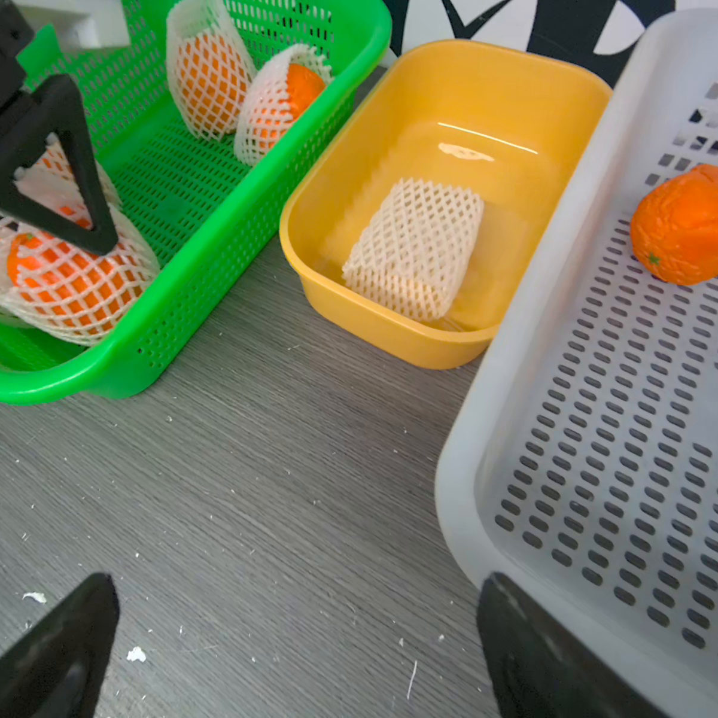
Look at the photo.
> If this image is rotated 90 degrees counterclockwise, would the orange at pixel <713, 213> end up above or below the gripper?
Above
> Would shifting the gripper slightly leftward, as seen by the camera, bring it nearer to the orange at pixel <713, 213>?
No
